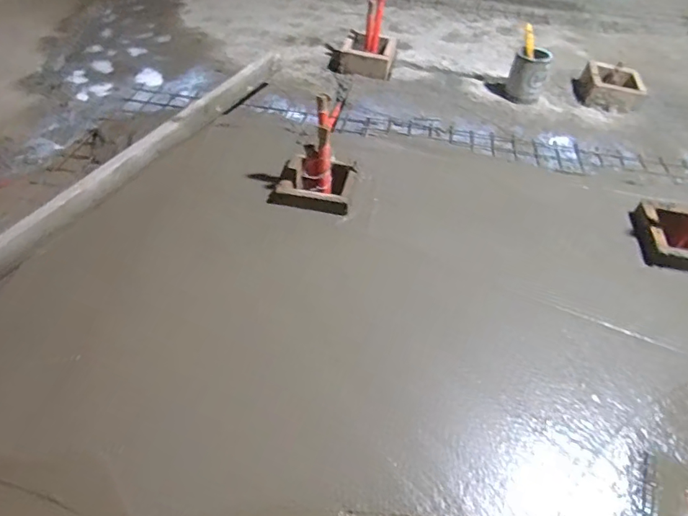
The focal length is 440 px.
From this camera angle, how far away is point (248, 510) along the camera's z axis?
574 millimetres

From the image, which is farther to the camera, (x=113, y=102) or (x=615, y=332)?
(x=113, y=102)

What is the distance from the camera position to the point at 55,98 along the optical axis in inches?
47.65

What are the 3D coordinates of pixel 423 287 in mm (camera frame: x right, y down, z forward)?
(143, 53, 801)

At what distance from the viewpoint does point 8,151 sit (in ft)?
3.396

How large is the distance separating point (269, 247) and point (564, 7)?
1854 millimetres

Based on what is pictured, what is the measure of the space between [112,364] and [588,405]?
72.9cm

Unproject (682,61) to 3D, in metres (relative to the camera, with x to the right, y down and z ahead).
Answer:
(1.262, -0.732, 1.656)

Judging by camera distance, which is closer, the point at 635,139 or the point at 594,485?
the point at 594,485

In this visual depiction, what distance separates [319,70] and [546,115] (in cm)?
71.8

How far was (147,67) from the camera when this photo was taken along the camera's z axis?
4.589 feet

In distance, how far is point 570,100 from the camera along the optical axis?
138.6 centimetres

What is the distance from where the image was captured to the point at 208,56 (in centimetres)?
148.4

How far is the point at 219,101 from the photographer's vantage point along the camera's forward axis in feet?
3.682

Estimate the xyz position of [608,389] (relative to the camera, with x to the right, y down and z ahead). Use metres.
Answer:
(0.415, 0.206, 0.697)

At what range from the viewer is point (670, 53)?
1704 millimetres

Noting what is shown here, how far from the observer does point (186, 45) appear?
153.6cm

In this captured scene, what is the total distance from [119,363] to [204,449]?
19.6cm

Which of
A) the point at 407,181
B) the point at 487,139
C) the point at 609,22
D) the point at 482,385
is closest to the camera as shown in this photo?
the point at 482,385

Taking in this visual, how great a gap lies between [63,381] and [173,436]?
193 mm

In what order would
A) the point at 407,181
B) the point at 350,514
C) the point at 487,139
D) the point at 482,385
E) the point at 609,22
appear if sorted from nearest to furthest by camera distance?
the point at 350,514 < the point at 482,385 < the point at 407,181 < the point at 487,139 < the point at 609,22

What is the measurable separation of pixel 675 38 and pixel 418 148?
4.722 feet

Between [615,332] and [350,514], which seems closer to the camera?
[350,514]
